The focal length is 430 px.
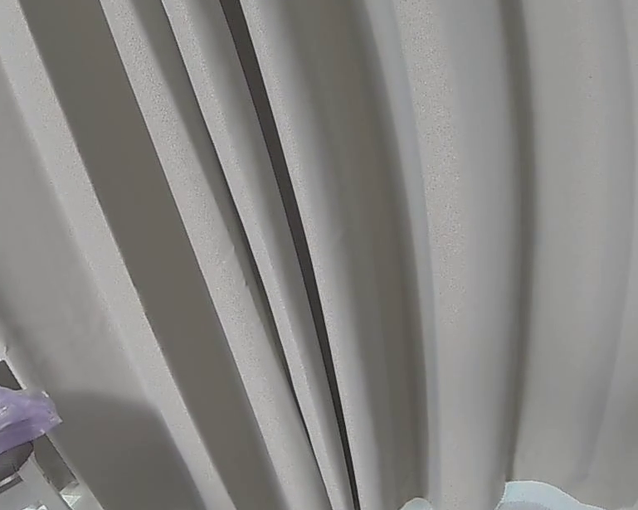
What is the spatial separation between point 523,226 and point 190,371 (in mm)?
439

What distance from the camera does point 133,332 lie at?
511 mm

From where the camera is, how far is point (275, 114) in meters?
0.360

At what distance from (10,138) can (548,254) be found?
671 millimetres

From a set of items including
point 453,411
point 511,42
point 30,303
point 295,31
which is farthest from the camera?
point 453,411

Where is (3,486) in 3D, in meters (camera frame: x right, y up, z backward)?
(-0.381, -0.284, -0.386)

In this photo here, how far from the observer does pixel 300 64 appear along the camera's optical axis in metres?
0.357

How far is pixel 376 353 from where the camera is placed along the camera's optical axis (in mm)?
489

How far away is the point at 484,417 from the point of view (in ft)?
1.848

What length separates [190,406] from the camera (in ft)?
1.666

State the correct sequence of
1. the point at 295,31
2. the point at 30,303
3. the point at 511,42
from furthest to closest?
the point at 30,303, the point at 511,42, the point at 295,31

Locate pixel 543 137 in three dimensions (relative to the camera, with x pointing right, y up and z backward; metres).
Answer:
(0.249, 0.131, -0.461)

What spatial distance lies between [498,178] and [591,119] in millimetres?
126

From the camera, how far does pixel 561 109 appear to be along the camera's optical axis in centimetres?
43.6

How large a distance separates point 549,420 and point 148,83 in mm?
695

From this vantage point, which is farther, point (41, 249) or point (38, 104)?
point (41, 249)

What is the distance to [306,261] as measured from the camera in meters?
0.438

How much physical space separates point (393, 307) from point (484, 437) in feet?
0.824

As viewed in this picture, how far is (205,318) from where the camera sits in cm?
53.4

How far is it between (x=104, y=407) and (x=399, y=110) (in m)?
0.564

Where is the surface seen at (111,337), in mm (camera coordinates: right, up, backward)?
(-295, -114, -558)

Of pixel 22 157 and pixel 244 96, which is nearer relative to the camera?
pixel 244 96

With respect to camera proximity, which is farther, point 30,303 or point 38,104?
point 30,303
